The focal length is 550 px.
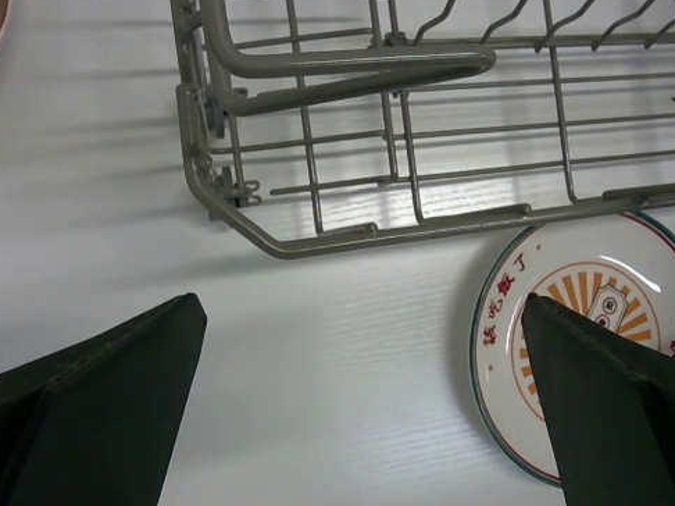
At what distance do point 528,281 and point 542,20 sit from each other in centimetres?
18.1

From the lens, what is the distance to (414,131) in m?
0.350

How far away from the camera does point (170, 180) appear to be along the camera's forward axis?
1.080ft

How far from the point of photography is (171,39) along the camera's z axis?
1.077 feet

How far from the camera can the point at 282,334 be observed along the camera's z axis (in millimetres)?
342

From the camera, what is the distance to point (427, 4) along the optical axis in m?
0.347

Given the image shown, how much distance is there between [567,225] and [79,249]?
0.312 metres

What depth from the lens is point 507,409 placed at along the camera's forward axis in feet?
1.180

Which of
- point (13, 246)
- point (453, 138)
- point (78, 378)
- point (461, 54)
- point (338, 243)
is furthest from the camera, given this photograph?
point (453, 138)

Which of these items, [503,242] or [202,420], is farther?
[503,242]

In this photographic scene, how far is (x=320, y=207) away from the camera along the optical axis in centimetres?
34.2

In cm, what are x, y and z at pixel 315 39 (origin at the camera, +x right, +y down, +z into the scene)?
(-1.3, -13.3, 33.8)

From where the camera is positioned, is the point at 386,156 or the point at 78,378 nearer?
the point at 78,378

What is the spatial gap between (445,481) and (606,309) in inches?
6.57

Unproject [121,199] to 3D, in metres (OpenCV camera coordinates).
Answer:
(-0.124, -0.031, 0.325)

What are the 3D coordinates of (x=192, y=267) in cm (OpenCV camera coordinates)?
(-8.6, 0.9, 33.2)

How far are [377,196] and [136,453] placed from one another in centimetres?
25.6

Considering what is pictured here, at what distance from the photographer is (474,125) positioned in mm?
357

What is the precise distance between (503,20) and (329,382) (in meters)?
0.265

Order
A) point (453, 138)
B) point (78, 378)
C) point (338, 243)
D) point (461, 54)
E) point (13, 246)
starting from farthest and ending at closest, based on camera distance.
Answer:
point (453, 138), point (13, 246), point (338, 243), point (461, 54), point (78, 378)

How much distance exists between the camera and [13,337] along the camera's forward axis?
31.6cm

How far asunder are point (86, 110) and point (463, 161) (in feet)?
0.758
